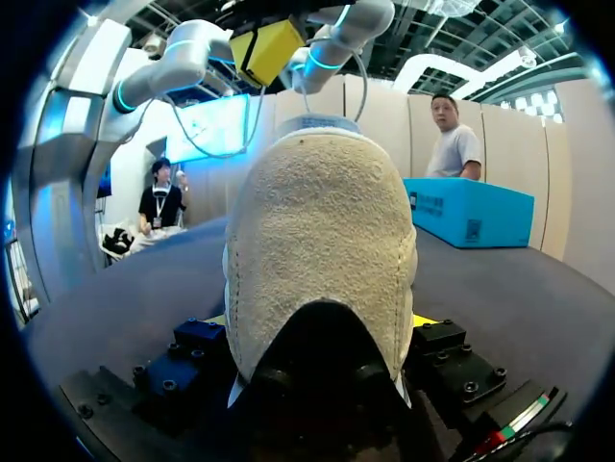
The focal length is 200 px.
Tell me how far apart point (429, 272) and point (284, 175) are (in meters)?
0.254

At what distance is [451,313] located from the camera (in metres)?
0.155

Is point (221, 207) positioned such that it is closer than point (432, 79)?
Yes

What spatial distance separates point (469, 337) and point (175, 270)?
0.345 m

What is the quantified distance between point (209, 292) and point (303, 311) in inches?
7.19

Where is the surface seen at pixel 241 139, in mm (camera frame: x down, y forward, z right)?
(-961, 1718, -778)

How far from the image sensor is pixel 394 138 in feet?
5.300

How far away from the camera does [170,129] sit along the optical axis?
5.551ft

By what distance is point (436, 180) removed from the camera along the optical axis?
421 mm

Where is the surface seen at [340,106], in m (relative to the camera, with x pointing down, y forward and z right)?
(-1.083, 1.427, 0.165)

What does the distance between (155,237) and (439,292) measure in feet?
6.214

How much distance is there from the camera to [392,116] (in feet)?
5.092

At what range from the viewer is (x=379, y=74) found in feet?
11.078

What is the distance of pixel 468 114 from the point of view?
52.18 inches

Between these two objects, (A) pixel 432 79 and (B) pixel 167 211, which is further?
(A) pixel 432 79

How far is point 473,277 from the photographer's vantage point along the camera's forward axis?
0.219 meters

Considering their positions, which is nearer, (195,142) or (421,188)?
(421,188)

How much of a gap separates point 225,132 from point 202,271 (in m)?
1.981

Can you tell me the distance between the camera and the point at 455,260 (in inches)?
11.16

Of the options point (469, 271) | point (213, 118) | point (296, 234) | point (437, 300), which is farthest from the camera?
point (213, 118)

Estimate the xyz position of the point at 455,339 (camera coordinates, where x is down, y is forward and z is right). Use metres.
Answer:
(0.042, 0.062, 0.055)

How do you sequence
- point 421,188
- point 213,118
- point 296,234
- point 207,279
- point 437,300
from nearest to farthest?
point 296,234 < point 437,300 < point 207,279 < point 421,188 < point 213,118
